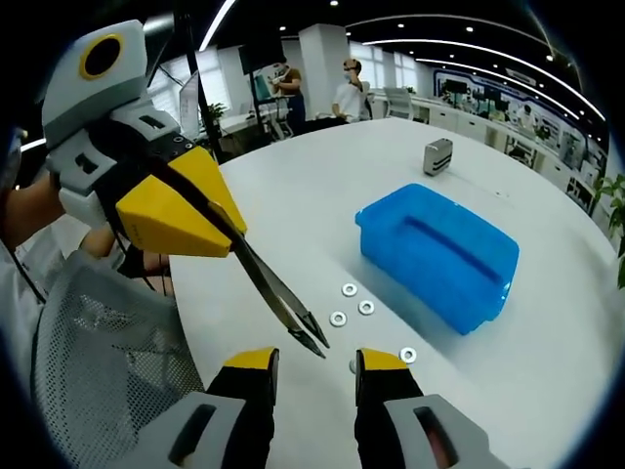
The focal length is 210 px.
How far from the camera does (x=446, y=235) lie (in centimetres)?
22.8

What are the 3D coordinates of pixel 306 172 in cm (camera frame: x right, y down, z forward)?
(-1.9, -16.3, 42.2)

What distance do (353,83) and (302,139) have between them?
5.241ft

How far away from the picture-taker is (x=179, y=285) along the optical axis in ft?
0.769

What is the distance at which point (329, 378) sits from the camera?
5.72 inches

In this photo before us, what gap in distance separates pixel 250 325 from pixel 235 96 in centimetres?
431.2

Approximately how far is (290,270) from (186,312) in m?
0.140

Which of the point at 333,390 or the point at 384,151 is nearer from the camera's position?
the point at 333,390

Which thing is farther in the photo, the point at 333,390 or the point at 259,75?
the point at 259,75

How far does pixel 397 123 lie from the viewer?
77.1cm

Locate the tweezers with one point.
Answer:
(278,294)

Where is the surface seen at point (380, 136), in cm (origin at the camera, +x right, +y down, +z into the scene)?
(22.1, -38.1, 60.1)

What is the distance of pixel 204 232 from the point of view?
65 mm

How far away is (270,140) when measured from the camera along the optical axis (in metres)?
1.991

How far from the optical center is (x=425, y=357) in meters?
0.144

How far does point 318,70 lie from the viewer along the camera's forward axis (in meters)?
2.442

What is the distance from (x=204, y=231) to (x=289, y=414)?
0.152 m

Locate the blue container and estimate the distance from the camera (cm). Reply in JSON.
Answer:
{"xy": [439, 249], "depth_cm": 22.3}

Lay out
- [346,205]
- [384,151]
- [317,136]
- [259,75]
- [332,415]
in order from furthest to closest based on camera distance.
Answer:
[259,75]
[317,136]
[384,151]
[346,205]
[332,415]
